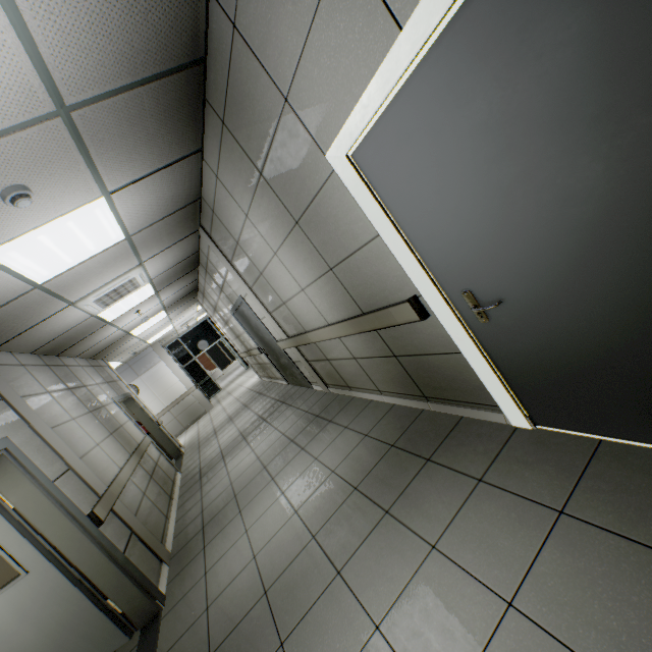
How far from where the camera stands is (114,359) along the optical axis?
31.8ft

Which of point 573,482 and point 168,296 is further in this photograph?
point 168,296

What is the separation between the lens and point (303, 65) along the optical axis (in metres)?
1.71

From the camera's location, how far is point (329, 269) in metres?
2.87

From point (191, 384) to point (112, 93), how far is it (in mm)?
11807

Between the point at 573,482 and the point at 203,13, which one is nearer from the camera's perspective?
the point at 573,482

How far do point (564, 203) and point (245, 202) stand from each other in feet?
9.17

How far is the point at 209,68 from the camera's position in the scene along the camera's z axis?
233cm

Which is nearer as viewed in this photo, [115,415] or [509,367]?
[509,367]

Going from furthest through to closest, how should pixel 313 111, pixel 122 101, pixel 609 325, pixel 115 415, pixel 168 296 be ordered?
pixel 168 296, pixel 115 415, pixel 122 101, pixel 313 111, pixel 609 325

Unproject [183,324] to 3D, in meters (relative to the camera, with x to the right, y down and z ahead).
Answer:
(-5.50, -0.06, 12.62)

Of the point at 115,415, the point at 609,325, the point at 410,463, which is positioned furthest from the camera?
the point at 115,415

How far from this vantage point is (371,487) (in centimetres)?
270

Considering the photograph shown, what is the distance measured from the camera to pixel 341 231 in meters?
2.38

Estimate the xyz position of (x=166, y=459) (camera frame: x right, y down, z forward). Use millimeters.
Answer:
(-3437, 2888, 7027)

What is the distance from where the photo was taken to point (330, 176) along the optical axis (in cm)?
210

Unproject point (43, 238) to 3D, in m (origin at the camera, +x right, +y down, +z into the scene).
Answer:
(-2.41, -0.74, 2.77)

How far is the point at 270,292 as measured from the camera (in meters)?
4.50

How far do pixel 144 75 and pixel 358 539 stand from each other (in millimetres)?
3387

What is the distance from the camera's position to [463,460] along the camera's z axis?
2303 mm

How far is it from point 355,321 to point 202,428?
9072 mm

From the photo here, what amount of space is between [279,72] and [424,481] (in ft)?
9.21

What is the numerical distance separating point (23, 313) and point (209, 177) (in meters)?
2.59
